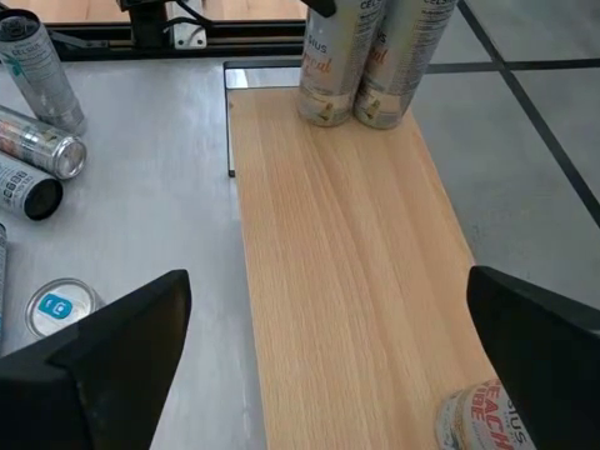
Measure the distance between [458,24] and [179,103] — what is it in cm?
211.2

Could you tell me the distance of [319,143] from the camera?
404mm

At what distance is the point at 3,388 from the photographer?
4.5 centimetres

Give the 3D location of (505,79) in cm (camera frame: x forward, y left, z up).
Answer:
(201.2, -101.6, 72.1)

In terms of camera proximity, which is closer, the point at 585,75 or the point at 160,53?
the point at 160,53

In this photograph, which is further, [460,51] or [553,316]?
[460,51]

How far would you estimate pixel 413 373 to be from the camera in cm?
30.2

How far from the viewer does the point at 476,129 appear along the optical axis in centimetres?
179.6

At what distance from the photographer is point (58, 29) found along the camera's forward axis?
2.059ft

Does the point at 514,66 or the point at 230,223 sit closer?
the point at 230,223

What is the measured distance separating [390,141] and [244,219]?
17.4 centimetres

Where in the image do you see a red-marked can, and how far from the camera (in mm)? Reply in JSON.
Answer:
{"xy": [491, 419], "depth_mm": 218}

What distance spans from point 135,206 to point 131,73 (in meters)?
0.253

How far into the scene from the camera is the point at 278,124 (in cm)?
41.0

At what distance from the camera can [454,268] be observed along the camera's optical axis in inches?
13.79

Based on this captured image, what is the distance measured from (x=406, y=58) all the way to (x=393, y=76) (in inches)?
0.84

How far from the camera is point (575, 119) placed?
1.912 meters

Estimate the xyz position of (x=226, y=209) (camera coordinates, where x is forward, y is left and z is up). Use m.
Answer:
(0.525, 0.095, 0.020)
